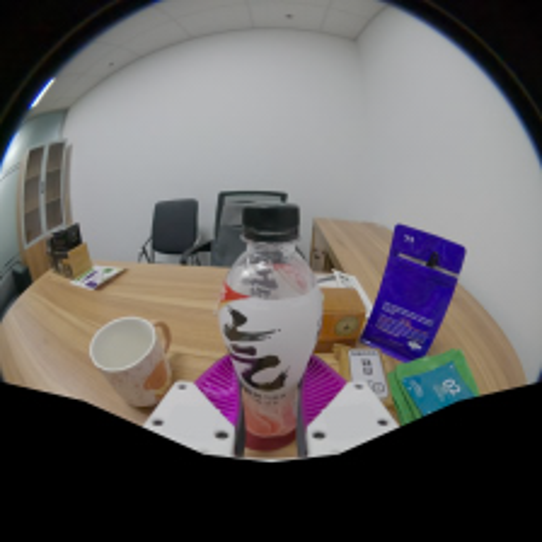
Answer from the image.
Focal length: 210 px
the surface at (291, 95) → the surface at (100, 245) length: 7.6 feet
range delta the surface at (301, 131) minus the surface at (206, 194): -0.7 feet
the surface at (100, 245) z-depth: 5.6 feet
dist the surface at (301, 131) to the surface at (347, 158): 1.3 feet
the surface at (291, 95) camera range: 3.8 feet
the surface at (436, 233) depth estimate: 2.2 feet
